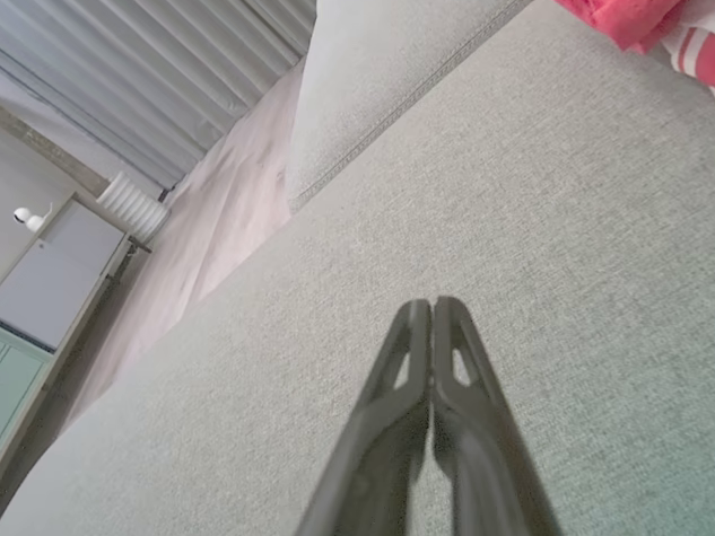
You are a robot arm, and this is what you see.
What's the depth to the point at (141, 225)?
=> 11 ft
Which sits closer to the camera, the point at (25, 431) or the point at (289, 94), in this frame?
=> the point at (25, 431)
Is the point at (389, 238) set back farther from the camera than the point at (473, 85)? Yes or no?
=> no
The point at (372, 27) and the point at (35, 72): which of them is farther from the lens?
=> the point at (35, 72)
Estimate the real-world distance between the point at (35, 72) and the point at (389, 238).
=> 14 ft
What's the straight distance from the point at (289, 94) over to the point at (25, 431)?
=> 7 ft
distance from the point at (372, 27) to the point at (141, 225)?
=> 10 ft
